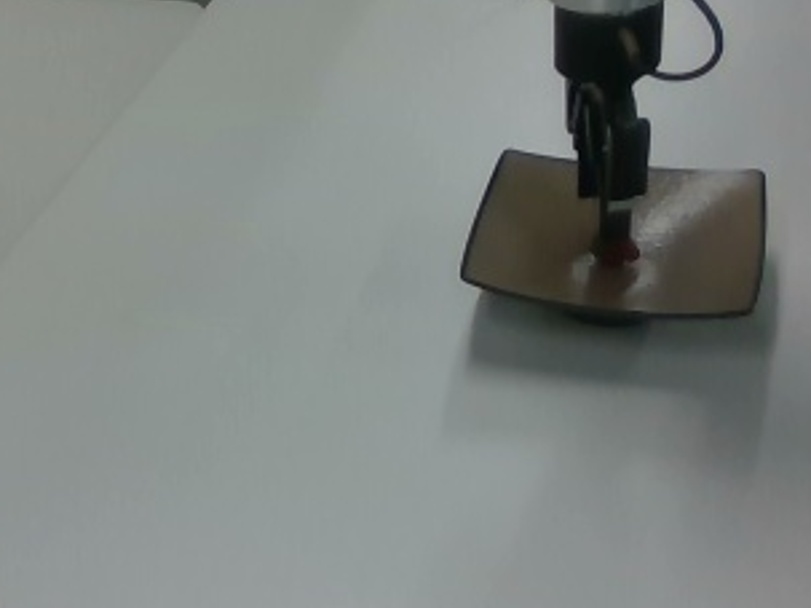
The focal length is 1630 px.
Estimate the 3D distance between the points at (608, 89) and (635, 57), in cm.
2.8
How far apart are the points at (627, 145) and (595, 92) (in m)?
0.06
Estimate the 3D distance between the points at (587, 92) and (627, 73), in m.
0.06
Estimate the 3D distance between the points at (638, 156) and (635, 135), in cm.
1.8
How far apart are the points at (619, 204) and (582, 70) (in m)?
0.11
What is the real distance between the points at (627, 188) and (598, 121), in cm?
5.5
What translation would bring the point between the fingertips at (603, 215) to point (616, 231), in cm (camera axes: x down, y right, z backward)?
1.6, -0.1, 4.1
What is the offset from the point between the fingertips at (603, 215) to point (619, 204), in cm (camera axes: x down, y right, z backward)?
-0.3, -0.1, 4.8
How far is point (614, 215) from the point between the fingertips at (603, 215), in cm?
4.9
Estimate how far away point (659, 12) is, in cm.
114.3
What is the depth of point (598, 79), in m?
1.16
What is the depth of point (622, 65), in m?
1.15
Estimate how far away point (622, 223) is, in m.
1.21
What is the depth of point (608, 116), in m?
1.16
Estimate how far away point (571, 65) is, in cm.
116.3
